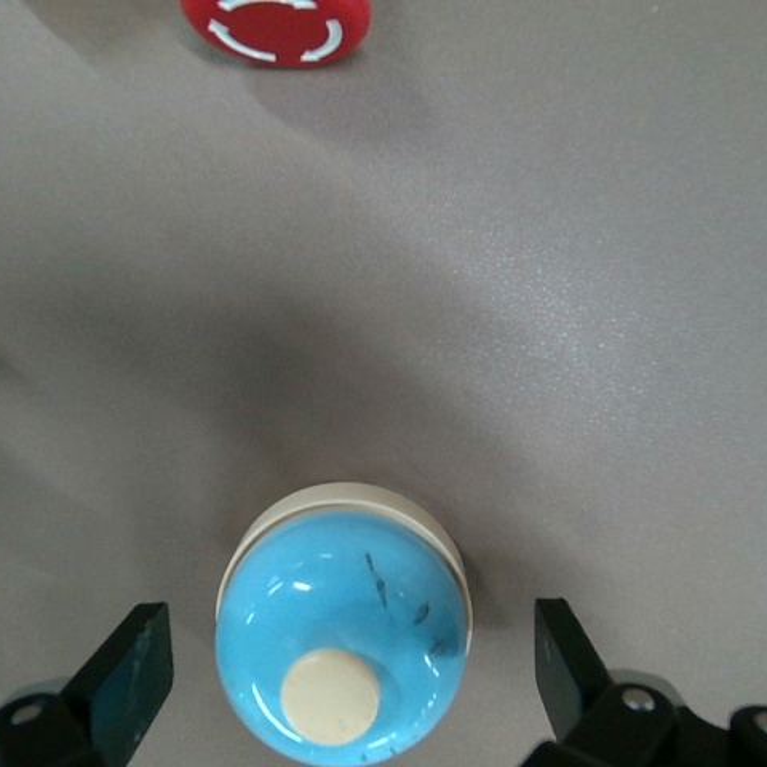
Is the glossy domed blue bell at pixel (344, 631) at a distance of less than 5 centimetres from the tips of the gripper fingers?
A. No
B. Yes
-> B. Yes
